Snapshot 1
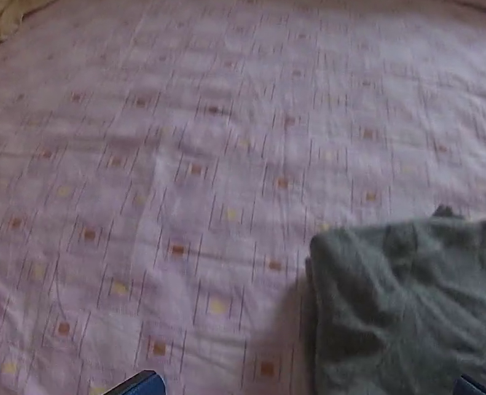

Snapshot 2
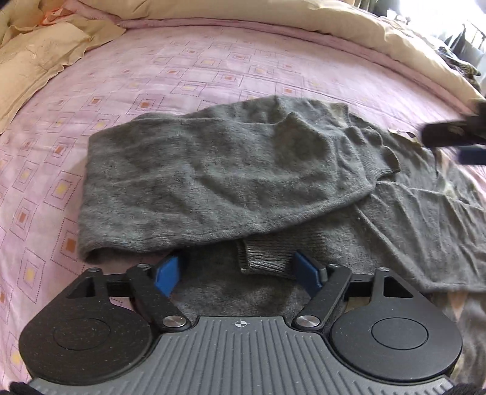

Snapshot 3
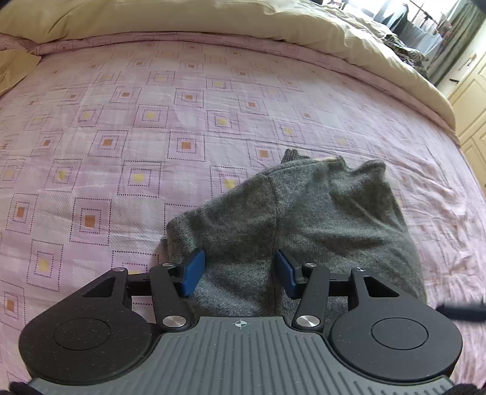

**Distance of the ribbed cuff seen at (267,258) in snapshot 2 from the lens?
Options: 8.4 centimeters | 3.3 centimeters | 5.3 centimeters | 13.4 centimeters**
13.4 centimeters

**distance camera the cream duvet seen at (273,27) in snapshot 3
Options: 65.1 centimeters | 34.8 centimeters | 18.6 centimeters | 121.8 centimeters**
34.8 centimeters

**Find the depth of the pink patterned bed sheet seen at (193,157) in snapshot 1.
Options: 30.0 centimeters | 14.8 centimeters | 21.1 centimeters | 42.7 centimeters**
42.7 centimeters

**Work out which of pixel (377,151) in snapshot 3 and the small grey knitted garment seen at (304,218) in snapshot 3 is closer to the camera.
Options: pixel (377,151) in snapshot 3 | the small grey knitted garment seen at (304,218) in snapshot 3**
the small grey knitted garment seen at (304,218) in snapshot 3

